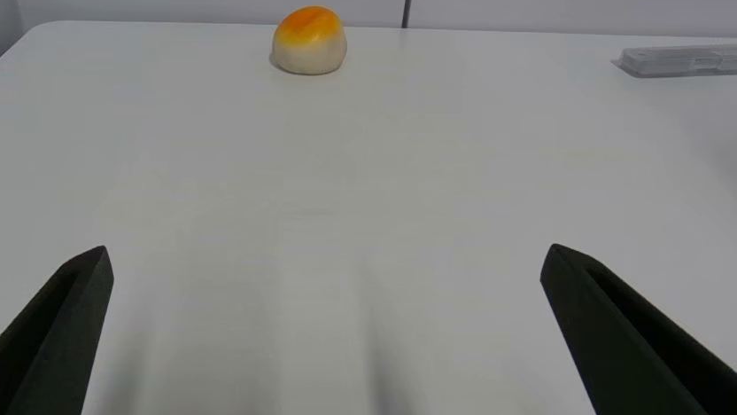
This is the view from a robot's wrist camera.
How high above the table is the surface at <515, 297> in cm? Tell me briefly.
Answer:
Its height is 0.0 centimetres.
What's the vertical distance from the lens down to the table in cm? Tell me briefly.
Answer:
The camera is at 18.5 centimetres.
